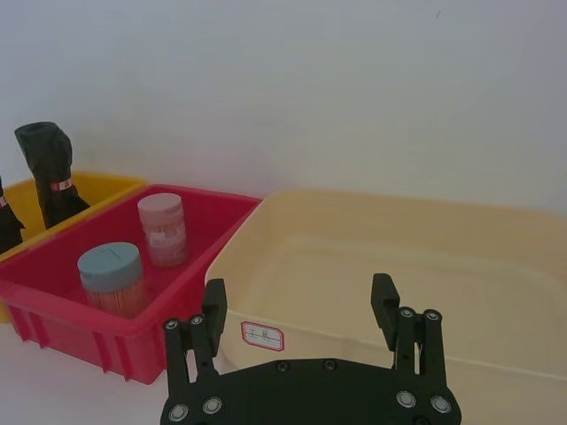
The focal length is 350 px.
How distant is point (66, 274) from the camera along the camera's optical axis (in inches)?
14.55

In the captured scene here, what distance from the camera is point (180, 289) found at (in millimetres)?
285

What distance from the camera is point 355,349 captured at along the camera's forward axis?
20.3cm

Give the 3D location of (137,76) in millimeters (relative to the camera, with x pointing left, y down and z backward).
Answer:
(197, -181, -461)

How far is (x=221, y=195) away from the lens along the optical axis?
458 mm

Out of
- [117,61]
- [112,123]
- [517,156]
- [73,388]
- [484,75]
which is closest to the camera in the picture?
[73,388]

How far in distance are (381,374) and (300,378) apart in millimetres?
26

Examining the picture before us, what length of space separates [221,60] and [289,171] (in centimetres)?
16.0

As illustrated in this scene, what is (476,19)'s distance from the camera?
1.099ft

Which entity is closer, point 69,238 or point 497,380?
point 497,380

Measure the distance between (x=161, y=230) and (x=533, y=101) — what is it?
16.55 inches

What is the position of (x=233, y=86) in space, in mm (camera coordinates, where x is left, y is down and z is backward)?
(64, -157, -433)

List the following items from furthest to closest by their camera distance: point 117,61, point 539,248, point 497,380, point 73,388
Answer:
point 117,61, point 539,248, point 73,388, point 497,380

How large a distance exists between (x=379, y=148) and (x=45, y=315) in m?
0.370

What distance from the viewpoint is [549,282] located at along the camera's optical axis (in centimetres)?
39.9

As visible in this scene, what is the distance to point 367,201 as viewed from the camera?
44.2cm

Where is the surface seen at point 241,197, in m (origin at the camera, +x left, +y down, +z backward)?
(0.056, -0.019, -0.450)

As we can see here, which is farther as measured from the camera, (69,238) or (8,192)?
(8,192)

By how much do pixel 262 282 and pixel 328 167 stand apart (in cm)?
16.6

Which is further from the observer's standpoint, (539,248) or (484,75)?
(539,248)

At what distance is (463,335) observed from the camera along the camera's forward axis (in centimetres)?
33.7

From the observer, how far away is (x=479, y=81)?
1.177 feet

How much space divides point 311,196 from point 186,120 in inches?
7.78
